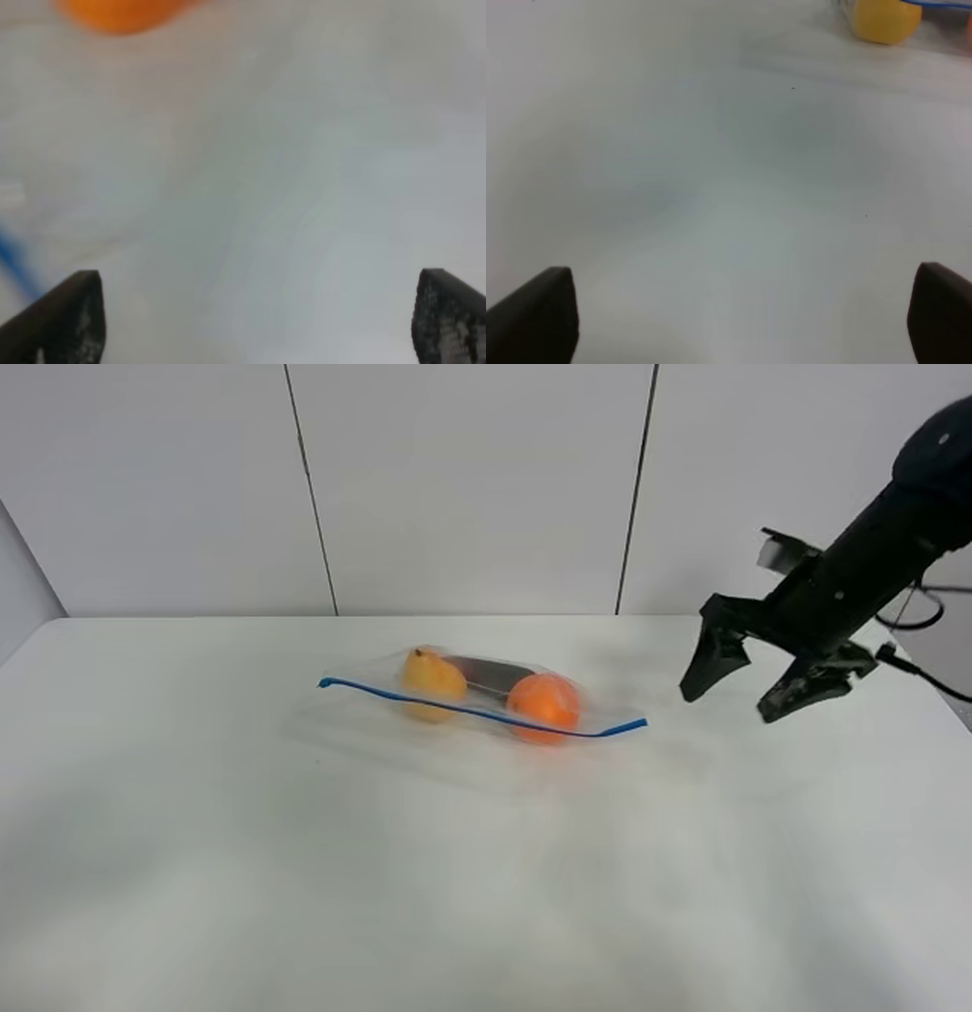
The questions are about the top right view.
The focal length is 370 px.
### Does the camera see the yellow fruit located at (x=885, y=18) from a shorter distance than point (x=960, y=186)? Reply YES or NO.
NO

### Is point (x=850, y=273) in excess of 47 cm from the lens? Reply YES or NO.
NO

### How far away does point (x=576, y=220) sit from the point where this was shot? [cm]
about 30.6 cm

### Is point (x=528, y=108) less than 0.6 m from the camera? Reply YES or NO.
YES

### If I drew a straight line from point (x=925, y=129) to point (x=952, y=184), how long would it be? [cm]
about 5.8 cm

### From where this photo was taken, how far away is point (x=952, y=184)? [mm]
about 318 mm

